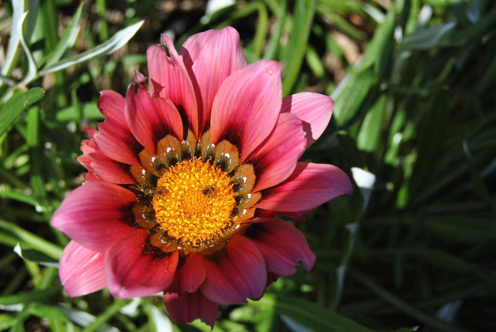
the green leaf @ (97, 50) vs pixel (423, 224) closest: the green leaf @ (97, 50)
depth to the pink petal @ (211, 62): 16.8 centimeters
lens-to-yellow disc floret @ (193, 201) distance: 18.6 centimeters
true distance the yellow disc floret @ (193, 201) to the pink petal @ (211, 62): 4.0 centimeters
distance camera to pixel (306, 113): 16.6 centimeters
